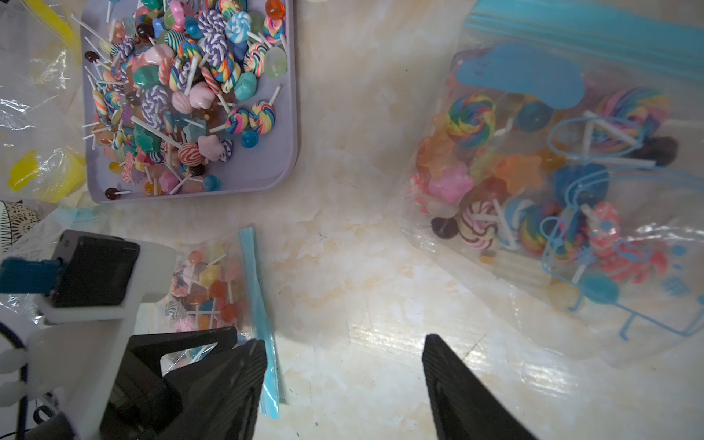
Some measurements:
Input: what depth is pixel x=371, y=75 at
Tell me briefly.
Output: Maybe 0.185 m.
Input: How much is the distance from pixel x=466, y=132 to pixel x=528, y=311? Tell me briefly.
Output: 0.104 m
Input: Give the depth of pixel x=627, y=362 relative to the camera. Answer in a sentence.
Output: It's about 0.127 m away.
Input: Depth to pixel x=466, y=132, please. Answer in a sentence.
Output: The camera is 0.138 m from pixel x=466, y=132.
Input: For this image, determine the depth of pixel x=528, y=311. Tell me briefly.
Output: Around 0.145 m.
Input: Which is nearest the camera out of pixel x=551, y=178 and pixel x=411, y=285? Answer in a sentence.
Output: It's pixel x=551, y=178.
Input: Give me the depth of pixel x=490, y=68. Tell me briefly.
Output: Roughly 0.135 m.
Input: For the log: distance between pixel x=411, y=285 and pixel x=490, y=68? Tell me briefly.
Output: approx 0.133 m
